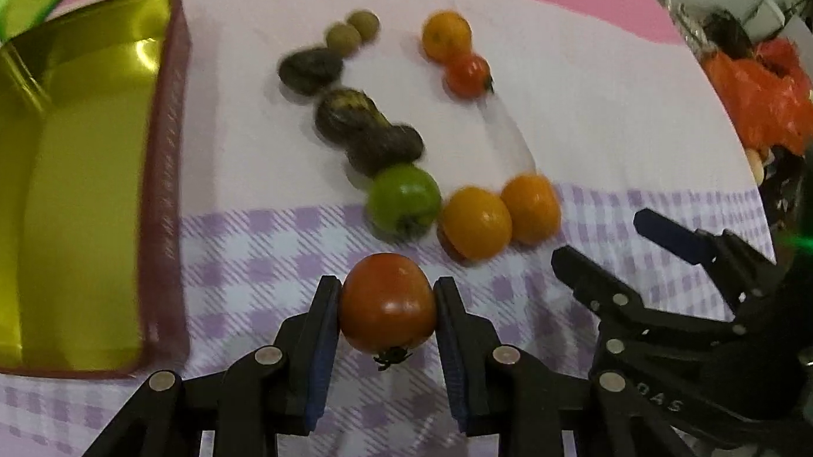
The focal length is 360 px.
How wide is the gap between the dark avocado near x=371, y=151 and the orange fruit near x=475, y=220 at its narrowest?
2.6 cm
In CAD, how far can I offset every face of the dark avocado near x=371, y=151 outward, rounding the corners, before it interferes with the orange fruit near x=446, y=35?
9.1 cm
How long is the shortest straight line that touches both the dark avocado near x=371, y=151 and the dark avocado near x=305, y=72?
4.8 cm
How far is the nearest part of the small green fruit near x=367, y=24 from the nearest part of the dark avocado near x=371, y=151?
9.8 cm
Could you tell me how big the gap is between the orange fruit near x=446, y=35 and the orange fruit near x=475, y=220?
11.1 cm
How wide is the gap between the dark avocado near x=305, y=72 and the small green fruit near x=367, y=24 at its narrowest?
4.3 cm
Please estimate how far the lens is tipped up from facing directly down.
24 deg
